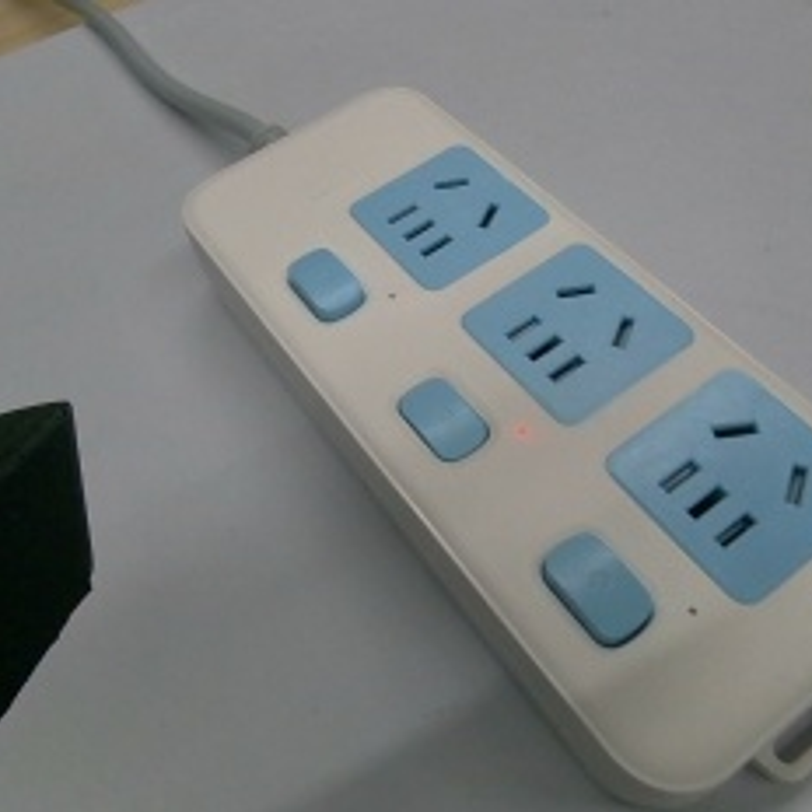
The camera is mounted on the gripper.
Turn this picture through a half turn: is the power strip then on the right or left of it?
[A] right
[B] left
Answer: B
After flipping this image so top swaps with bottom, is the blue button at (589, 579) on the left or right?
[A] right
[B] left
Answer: A
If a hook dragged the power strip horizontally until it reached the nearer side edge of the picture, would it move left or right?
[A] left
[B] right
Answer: B
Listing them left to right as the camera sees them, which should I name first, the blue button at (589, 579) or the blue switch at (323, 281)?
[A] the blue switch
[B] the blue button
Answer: A
